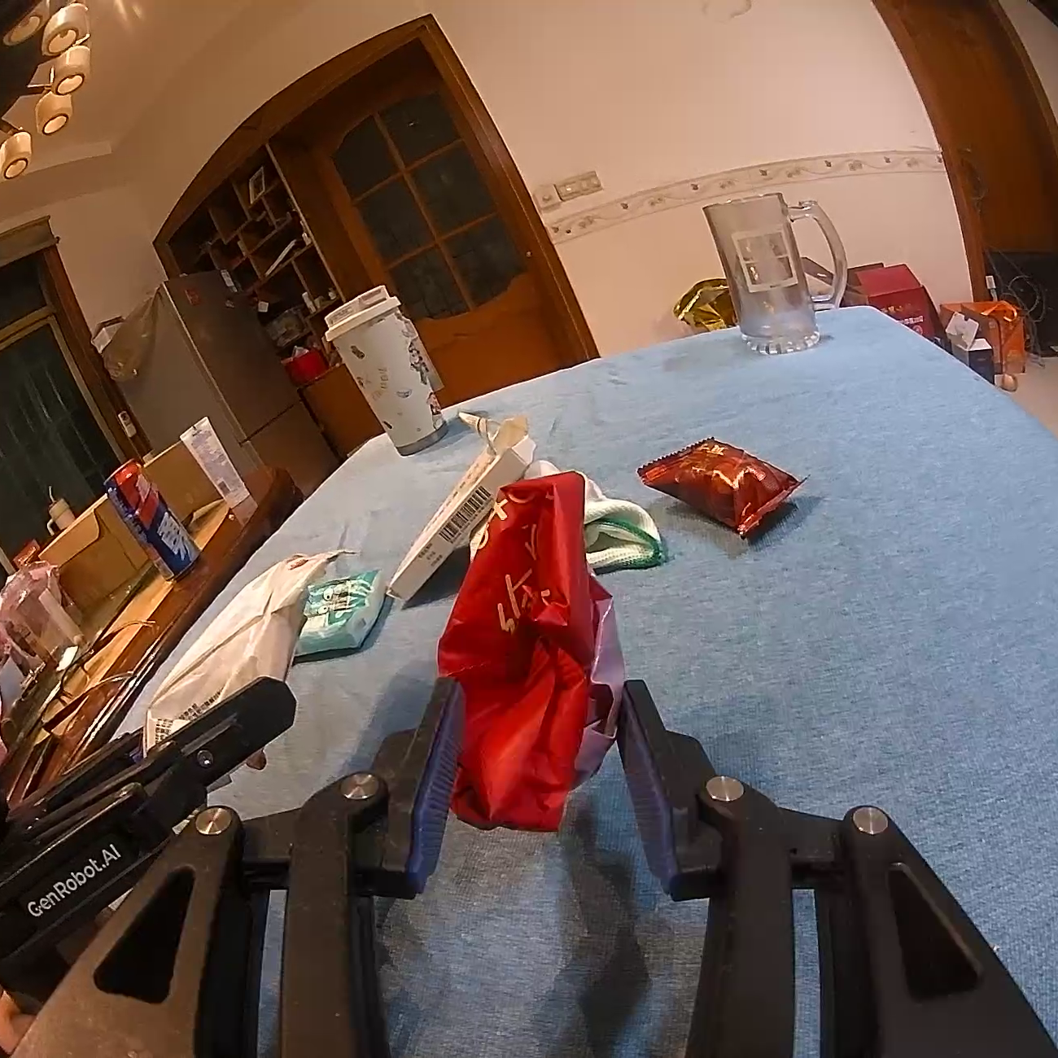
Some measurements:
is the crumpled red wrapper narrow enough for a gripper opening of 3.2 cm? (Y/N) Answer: N
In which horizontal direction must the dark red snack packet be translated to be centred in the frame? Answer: Left
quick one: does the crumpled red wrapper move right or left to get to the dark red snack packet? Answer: Right
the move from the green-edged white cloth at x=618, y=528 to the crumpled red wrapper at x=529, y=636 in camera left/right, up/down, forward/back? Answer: 4.2 cm left, 3.4 cm down and 12.5 cm back
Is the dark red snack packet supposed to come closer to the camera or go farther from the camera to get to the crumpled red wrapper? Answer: Closer
